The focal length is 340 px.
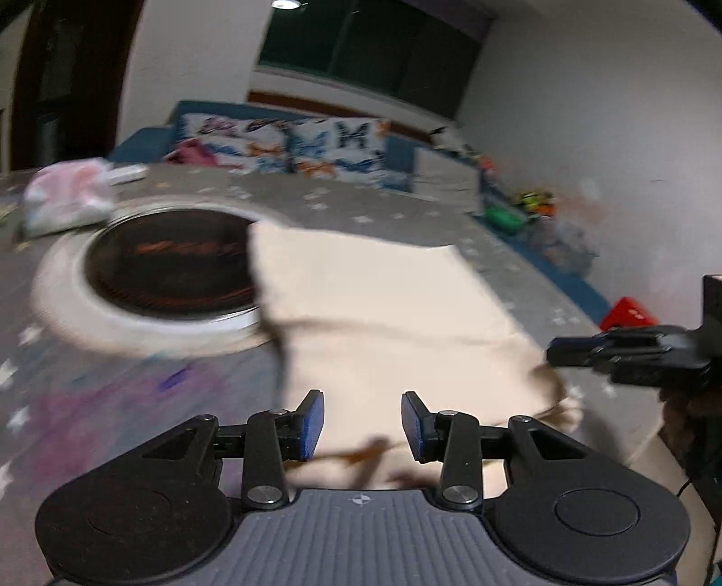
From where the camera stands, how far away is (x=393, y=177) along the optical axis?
2.170 m

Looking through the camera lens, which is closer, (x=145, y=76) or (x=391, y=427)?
(x=391, y=427)

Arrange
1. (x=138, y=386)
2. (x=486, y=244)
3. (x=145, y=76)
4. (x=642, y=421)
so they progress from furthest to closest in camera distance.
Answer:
(x=145, y=76) → (x=486, y=244) → (x=642, y=421) → (x=138, y=386)

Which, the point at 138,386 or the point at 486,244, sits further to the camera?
the point at 486,244

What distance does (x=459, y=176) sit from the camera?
226.6 cm

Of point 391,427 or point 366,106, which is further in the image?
point 366,106

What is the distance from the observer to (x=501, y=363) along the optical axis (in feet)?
0.996

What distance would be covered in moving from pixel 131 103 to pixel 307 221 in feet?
6.171

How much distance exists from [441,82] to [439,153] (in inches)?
44.69

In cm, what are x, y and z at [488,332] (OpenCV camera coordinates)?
(13.3, 1.7, 34.1)

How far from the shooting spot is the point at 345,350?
0.812 feet

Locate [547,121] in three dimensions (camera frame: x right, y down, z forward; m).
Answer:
(1.446, -1.542, 2.019)

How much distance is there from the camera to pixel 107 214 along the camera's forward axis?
28.4cm

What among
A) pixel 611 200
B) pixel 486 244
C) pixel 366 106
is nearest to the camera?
pixel 486 244

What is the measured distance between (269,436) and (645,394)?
60.2 cm

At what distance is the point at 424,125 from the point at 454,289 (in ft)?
9.407

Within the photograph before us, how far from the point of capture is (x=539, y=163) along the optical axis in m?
2.152

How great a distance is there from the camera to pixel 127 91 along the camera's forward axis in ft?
4.009

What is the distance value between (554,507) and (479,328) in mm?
311

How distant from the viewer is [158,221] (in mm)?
322

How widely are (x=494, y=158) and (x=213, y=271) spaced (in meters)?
2.915

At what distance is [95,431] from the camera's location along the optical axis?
0.132 meters

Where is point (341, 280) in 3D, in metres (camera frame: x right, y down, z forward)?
(-0.022, -0.036, 0.333)
